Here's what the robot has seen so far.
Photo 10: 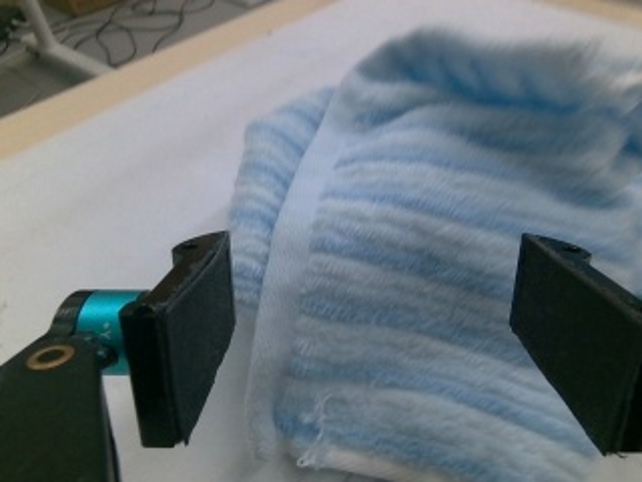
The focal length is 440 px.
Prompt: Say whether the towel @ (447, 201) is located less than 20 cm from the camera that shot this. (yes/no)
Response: Yes

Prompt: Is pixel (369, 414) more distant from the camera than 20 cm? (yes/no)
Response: No

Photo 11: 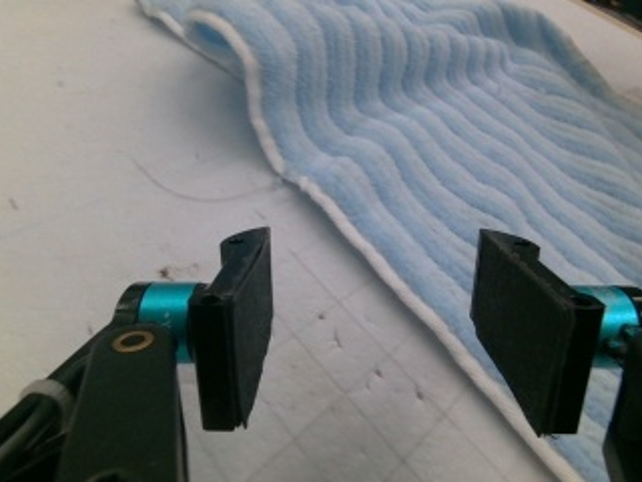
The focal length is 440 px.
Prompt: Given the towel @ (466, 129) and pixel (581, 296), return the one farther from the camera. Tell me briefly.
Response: The towel @ (466, 129) lies farther out.

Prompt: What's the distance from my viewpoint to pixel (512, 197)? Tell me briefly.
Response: Estimated at 19.7 cm.

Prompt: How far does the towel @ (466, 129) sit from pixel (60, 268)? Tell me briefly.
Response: Estimated: 19.1 cm.

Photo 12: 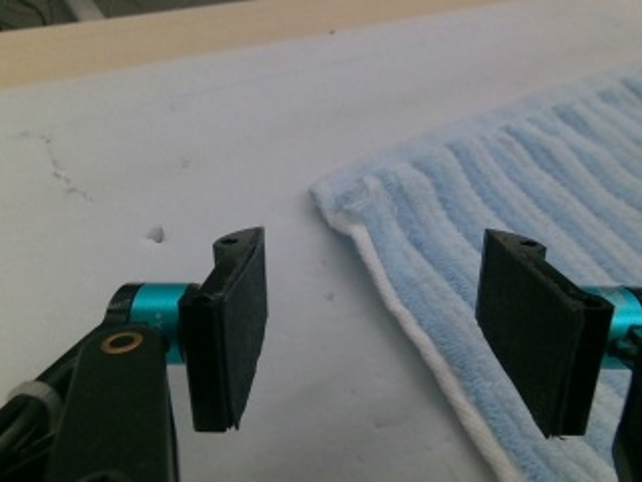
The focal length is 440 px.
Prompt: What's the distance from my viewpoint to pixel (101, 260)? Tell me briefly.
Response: I'd estimate 13.5 cm.

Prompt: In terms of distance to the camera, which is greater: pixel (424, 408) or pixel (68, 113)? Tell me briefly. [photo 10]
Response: Pixel (68, 113) is deeper.

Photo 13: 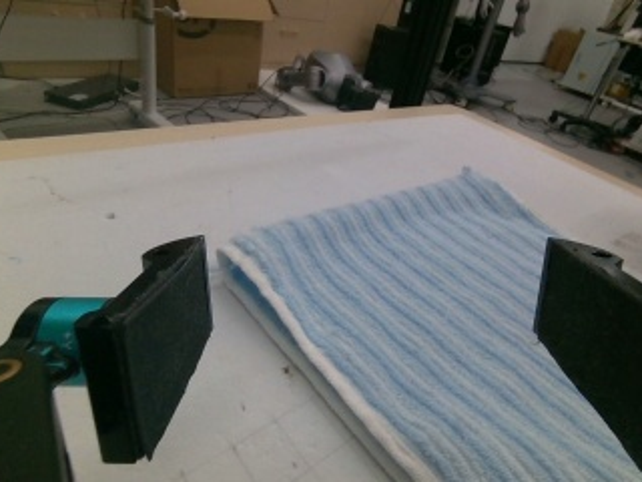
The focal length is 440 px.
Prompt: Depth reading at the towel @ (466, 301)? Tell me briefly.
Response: I'd say 26.1 cm.

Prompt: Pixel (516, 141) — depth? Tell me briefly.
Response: Maybe 57.5 cm.

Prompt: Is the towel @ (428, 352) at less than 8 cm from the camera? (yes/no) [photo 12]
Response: No

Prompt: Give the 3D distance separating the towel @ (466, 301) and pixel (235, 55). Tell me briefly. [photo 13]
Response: Estimated: 243.3 cm.

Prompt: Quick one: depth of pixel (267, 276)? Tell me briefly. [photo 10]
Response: Roughly 13.0 cm from the viewpoint.

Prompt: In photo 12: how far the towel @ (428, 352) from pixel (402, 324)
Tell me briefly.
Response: Approximately 1.1 cm.

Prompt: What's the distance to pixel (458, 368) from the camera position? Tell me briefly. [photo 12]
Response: Close to 12.7 cm.

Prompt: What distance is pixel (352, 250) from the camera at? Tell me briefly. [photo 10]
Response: Approximately 12.9 cm.

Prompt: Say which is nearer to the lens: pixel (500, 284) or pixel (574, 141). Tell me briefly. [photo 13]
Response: Should be pixel (500, 284).

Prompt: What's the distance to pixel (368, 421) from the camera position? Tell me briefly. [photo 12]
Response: Approximately 11.6 cm.

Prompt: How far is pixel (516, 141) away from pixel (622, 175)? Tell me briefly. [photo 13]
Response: roughly 269.0 cm

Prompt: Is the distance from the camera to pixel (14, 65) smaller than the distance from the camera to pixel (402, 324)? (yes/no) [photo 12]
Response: No

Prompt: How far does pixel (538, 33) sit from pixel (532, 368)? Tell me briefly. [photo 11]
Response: I'd say 28.1 cm.

